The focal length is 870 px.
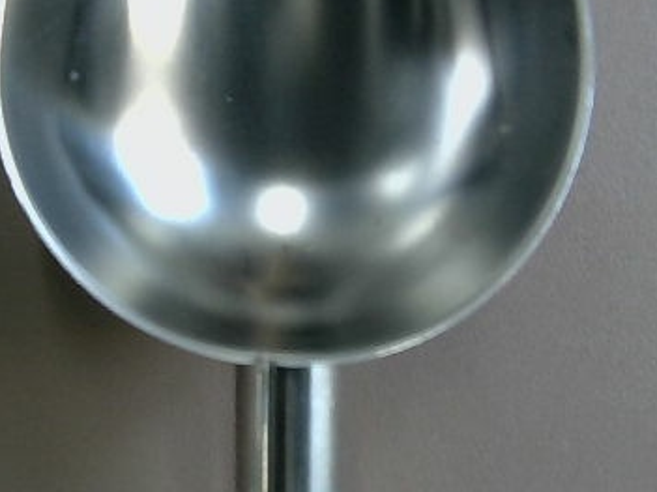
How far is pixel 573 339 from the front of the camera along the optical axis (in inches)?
7.81

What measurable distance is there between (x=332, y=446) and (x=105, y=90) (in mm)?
91

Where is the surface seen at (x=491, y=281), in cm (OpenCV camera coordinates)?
(3.0, 0.7, 16.8)

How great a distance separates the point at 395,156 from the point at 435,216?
0.01m

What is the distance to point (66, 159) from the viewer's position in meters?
0.15

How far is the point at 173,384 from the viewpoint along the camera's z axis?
18.7 centimetres

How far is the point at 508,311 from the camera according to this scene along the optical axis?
0.641 feet

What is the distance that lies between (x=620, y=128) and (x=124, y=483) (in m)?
0.13

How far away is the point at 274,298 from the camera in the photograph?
0.17m

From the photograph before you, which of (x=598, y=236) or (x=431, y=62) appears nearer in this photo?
(x=431, y=62)

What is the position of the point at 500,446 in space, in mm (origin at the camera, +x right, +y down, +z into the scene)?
(38, 45, 199)

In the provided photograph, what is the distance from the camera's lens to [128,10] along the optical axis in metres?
0.16

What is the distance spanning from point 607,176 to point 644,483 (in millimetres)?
71

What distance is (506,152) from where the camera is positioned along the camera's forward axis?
0.555ft

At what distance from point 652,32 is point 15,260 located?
14.3cm

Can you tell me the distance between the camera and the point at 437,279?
168 millimetres

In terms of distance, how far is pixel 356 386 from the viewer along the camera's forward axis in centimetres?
19.3

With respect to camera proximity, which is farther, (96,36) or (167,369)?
(167,369)

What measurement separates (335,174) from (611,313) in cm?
7.5

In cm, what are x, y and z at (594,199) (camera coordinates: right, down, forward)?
(5.7, -1.0, 19.5)

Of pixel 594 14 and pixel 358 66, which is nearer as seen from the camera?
pixel 358 66
